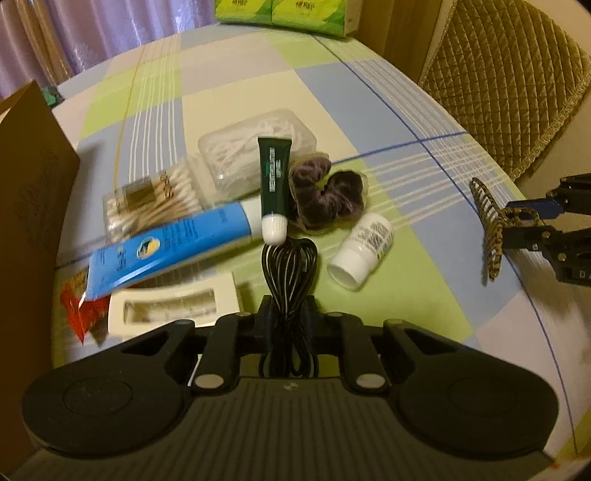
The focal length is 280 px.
Query: I'm trying to figure out how much farther back the point at column 58, row 257 is than the point at column 163, row 304. Any idea in cm? Leave out the unit.
Result: 3.6
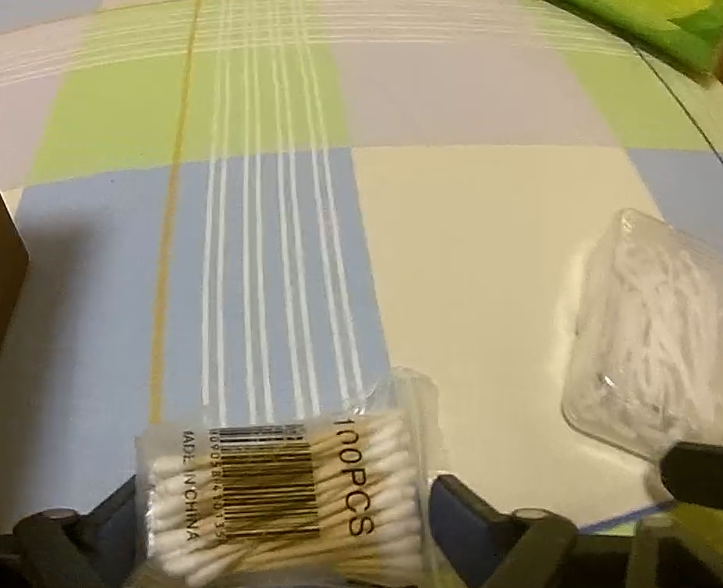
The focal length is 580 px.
Query: I'm trying to figure out how much farther back the point at column 573, row 187 is than the point at column 272, row 353. Any idea in cm? Leave out the unit.
Result: 6.3
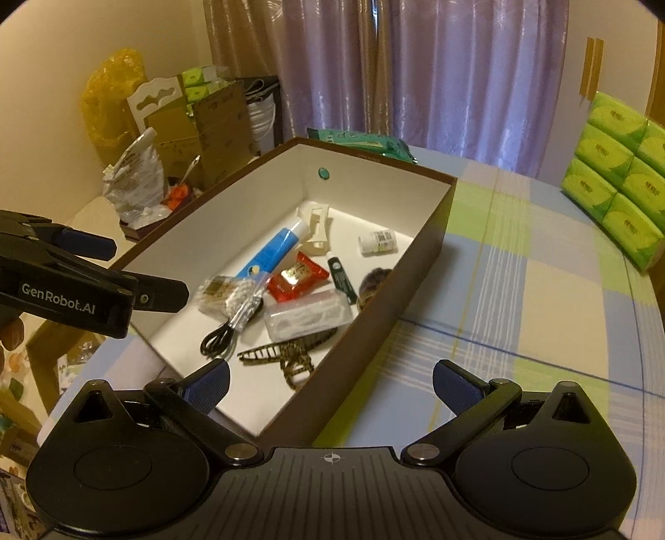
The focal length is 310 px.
Query: I'm trying to figure out how much farther back the point at column 335, row 402 is than the point at column 539, row 405. Any idea in cm? Leave out the unit.
Result: 18.1
